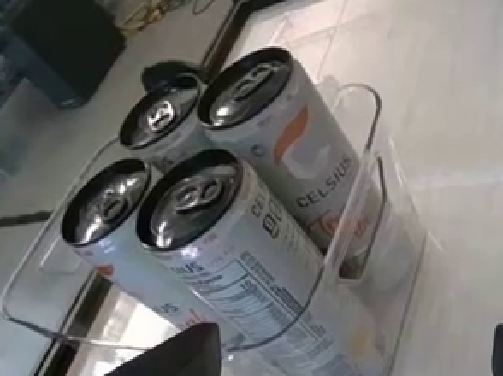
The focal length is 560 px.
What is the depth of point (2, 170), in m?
3.490
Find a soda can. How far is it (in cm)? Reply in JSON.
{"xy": [264, 113], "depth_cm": 24.4}
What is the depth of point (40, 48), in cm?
326.1
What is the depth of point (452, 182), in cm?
38.4
